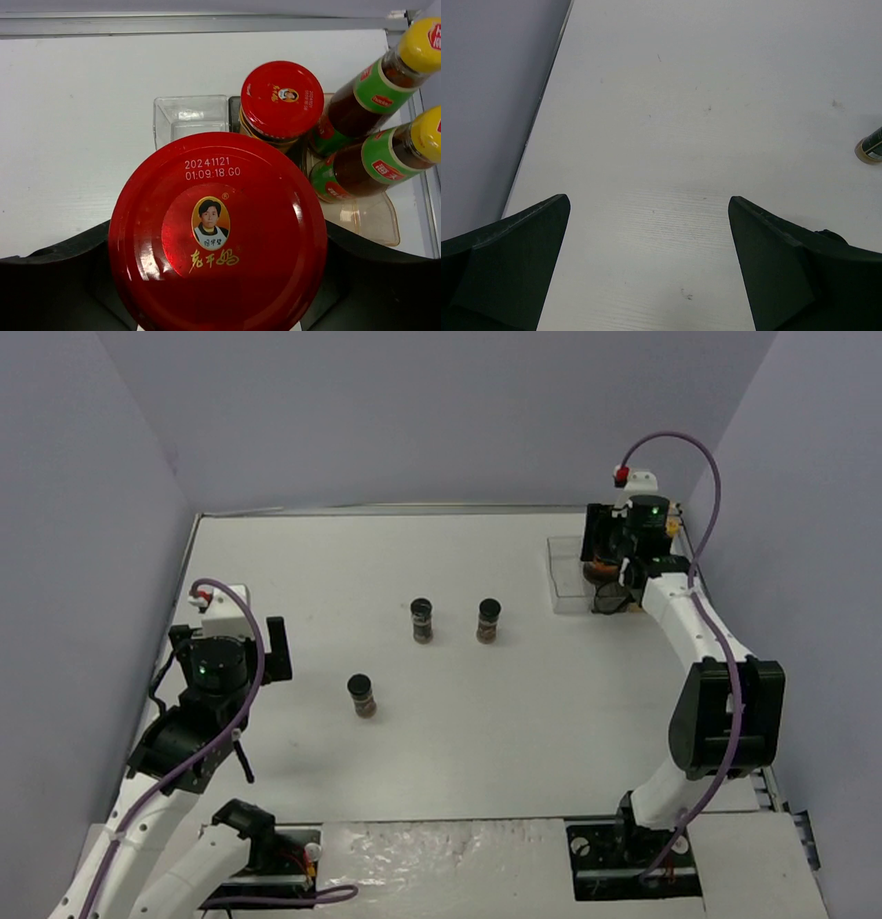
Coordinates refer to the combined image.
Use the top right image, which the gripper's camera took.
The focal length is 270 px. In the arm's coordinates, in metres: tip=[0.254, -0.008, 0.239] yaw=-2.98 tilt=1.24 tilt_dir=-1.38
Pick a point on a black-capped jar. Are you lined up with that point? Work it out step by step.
Black-capped jar: pixel (869, 146)
Where the gripper would land if lowered straight down: (670, 241)
Gap right in the picture ≈ 0.268 m
Gap up in the picture ≈ 0.115 m
Picture right, in the arm's axes = (cos(yaw), sin(yaw)) = (cos(-2.98), sin(-2.98)) = (-0.987, -0.161)
Picture up, in the arm's axes = (-sin(yaw), cos(yaw)) = (0.161, -0.987)
Move = gap right × picture right + gap up × picture up = 0.268 × (-0.987, -0.161) + 0.115 × (0.161, -0.987) = (-0.246, -0.157) m
Target = tip + move = (0.254, -0.008) + (-0.246, -0.157) = (0.008, -0.165) m
Length of the move = √((-0.246)² + (-0.157)²) = 0.292 m
Lined up (within 0.02 m)? 0.292 ≥ 0.02, so no
